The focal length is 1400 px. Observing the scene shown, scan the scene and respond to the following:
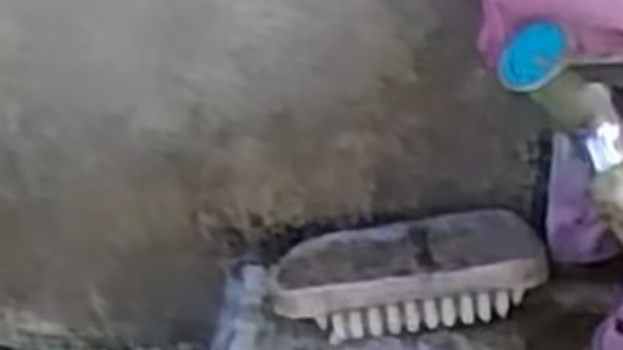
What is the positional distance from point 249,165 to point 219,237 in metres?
0.052

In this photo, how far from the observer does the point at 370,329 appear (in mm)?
645

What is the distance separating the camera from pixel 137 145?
0.660 meters

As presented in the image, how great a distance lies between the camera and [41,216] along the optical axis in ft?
2.361

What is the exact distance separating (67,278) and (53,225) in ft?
0.140

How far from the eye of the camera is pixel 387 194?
0.669m

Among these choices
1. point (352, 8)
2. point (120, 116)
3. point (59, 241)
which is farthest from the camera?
point (59, 241)

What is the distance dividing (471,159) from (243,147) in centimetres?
10.7

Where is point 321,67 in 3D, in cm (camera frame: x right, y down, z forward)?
(0.4, -4.7, 61.5)

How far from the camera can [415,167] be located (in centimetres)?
65.2

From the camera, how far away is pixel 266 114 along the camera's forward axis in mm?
643

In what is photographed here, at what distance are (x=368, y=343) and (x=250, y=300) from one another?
0.061m

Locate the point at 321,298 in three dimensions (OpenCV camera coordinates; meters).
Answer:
(0.004, 0.053, 0.607)

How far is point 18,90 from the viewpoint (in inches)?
25.14

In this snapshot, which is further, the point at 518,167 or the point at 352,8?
the point at 518,167

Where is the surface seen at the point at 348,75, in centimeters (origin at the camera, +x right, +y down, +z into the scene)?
(1.6, -4.4, 61.4)

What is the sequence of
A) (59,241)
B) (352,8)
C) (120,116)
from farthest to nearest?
1. (59,241)
2. (120,116)
3. (352,8)

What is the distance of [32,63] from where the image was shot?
24.43 inches

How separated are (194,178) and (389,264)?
0.352 ft

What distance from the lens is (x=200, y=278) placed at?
0.734 metres

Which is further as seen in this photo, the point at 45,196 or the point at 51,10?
the point at 45,196

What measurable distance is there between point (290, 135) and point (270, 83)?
0.035 meters
